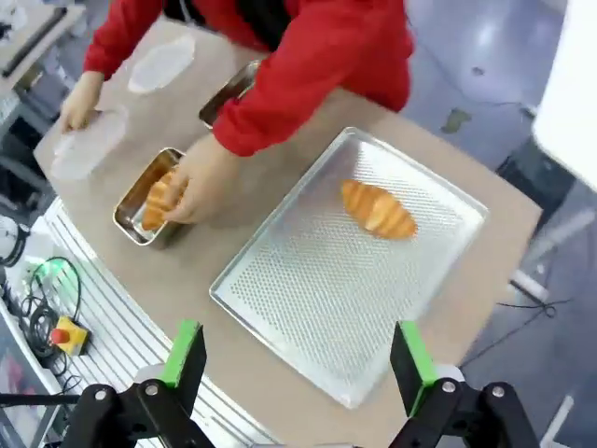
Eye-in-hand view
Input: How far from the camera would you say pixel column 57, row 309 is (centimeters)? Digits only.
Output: 75.6
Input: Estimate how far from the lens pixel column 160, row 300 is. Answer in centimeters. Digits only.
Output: 57.5
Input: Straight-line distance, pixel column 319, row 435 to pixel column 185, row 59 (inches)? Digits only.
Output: 35.4
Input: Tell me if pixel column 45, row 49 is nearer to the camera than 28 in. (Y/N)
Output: N
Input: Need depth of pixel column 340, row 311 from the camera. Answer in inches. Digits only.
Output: 20.6
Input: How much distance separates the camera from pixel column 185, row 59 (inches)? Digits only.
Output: 30.7
